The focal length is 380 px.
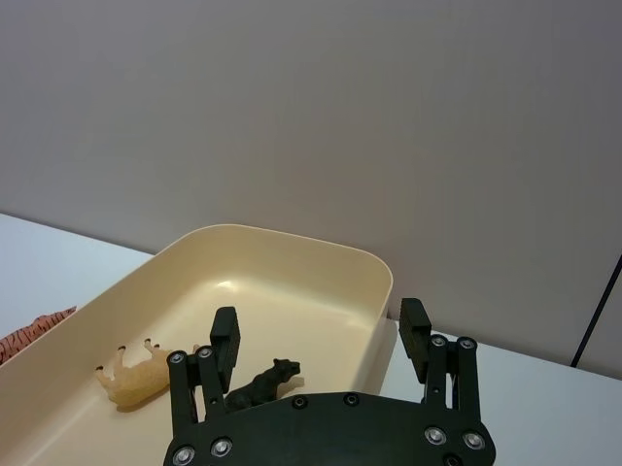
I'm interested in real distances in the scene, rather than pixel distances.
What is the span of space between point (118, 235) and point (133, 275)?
0.214 meters

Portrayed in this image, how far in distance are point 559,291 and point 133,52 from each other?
490 mm

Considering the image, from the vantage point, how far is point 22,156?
1.854 ft

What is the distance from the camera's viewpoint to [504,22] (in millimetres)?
273

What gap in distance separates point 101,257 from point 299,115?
37.9 centimetres

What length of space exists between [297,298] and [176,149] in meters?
0.226

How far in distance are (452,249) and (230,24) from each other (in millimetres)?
299

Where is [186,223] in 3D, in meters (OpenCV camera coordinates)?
(-0.167, -0.012, 0.502)

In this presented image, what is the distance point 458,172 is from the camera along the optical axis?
1.105 feet

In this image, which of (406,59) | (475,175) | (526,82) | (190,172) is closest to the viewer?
(526,82)

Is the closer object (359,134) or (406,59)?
(406,59)

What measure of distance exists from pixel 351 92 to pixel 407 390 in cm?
27.7

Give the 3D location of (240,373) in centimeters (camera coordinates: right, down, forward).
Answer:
(-7.1, 13.8, 37.4)

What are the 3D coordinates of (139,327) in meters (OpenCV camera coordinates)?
(-0.184, 0.101, 0.403)

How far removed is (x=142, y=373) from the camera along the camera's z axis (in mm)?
342

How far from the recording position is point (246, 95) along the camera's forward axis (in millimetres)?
379

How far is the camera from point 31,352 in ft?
1.010

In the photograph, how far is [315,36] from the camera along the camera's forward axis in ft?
1.073

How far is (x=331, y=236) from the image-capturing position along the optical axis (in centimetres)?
42.2

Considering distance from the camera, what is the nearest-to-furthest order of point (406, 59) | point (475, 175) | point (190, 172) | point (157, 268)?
1. point (406, 59)
2. point (475, 175)
3. point (157, 268)
4. point (190, 172)

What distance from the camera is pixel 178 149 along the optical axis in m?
0.446
